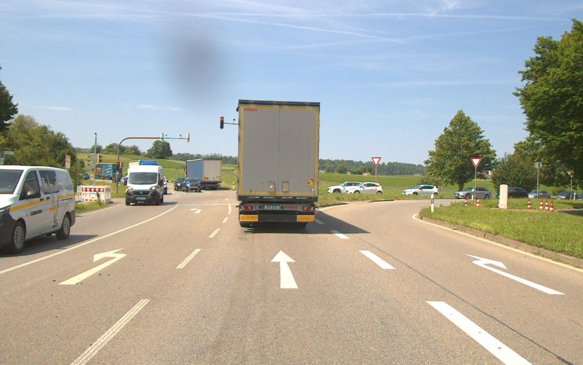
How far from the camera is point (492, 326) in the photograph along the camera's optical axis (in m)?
6.48

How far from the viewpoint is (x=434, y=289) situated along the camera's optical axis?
8.76 meters

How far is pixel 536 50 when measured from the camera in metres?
32.6

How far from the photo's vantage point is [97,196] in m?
40.3

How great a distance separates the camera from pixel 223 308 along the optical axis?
23.5ft

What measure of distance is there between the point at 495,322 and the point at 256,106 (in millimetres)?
12074

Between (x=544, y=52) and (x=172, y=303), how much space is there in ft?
101

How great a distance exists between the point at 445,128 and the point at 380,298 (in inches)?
2822

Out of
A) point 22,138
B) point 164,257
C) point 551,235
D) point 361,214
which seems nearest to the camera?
point 164,257

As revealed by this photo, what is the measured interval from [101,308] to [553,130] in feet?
100.0

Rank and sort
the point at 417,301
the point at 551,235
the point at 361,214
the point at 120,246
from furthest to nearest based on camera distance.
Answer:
the point at 361,214
the point at 551,235
the point at 120,246
the point at 417,301

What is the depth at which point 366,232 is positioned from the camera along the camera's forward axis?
19.1 m

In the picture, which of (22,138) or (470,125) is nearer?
(22,138)

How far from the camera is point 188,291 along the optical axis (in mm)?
8205

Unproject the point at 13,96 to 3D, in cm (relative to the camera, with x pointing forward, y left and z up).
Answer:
(2358, 1127, 333)

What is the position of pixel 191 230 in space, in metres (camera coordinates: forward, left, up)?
(18.73, 3.23, -1.48)

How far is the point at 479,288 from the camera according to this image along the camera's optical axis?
8.87 meters

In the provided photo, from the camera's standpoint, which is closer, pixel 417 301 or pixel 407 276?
pixel 417 301

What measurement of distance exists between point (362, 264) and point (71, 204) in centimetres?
881

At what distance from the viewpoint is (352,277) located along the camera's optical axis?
383 inches

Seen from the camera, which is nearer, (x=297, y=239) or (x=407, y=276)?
(x=407, y=276)

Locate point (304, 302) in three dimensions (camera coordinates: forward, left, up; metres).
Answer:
(7.54, -0.18, -1.50)

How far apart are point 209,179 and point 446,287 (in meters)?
68.9
